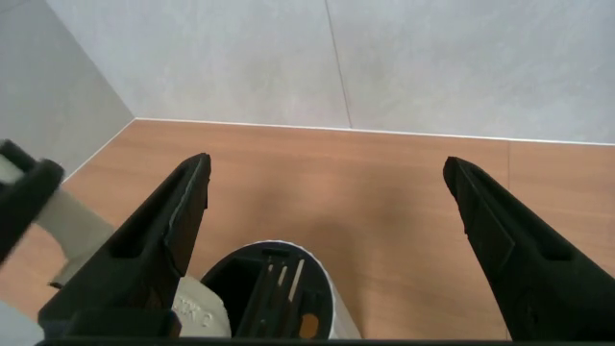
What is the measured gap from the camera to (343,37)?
2.061ft

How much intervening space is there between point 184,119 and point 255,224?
0.57 m

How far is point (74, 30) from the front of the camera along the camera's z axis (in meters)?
0.91

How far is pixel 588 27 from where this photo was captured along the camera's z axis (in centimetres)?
47.6

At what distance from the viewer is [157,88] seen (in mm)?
973

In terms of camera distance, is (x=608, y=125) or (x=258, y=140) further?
(x=258, y=140)

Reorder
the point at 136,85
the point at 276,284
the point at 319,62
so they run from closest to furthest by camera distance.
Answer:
the point at 276,284
the point at 319,62
the point at 136,85

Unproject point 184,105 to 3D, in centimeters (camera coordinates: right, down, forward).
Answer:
(-37.8, -20.7, 97.7)

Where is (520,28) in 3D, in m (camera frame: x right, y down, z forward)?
(0.349, -0.233, 0.508)

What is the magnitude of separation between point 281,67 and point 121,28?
18.58 inches

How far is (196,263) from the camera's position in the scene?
58.9 cm

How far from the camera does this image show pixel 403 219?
551 millimetres

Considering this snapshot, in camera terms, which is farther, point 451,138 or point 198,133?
point 198,133

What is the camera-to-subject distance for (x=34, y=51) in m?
0.84

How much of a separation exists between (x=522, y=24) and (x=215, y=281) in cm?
59.1

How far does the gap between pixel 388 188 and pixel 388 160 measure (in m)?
0.08

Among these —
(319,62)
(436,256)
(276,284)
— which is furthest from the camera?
(319,62)

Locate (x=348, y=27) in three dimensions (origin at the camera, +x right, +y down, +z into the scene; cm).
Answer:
(8.2, -28.1, 61.0)

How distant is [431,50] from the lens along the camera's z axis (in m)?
0.58

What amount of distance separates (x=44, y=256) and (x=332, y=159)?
70.0 cm

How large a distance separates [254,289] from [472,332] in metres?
0.30

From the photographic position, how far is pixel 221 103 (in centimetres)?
91.0

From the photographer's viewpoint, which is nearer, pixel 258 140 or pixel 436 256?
pixel 436 256
